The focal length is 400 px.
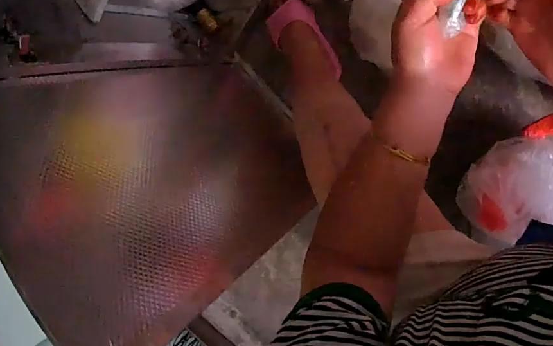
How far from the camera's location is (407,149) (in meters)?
0.331

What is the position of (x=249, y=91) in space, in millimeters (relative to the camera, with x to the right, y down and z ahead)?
(-58, -161, 797)

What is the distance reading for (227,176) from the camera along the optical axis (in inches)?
34.58

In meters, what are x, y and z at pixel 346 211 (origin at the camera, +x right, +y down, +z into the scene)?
(0.064, 0.035, 0.362)

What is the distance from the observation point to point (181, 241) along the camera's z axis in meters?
1.023

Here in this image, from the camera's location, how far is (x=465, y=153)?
0.758 meters

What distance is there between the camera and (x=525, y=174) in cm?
59.3

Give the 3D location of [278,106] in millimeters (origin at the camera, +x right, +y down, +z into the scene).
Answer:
(3, -132, 796)

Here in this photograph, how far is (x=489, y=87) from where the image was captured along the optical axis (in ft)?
2.258

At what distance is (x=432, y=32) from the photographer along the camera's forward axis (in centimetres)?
29.1

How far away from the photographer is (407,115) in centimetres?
31.7

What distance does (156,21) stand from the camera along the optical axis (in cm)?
69.2
